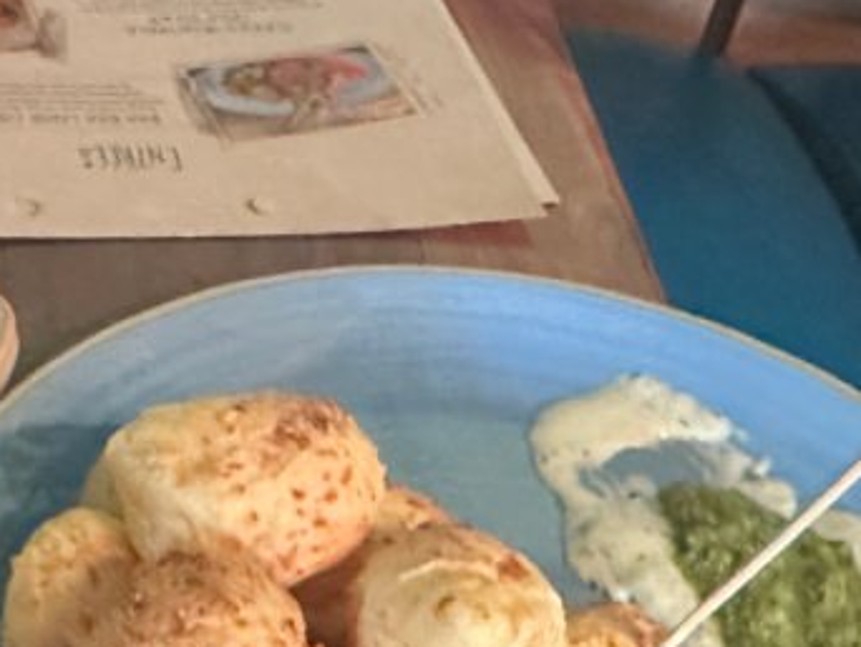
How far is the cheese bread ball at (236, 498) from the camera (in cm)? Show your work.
Opposite edges: (99, 452), (380, 509)
True size ≈ 9.2 cm
Size in pixels = √((380 − 99)² + (509 − 452)²) = 287 px
Focal length ≈ 1870 px
Distance = focal length × true size / size in pixels = 1870 × 9.2 / 287 = 59.9 cm
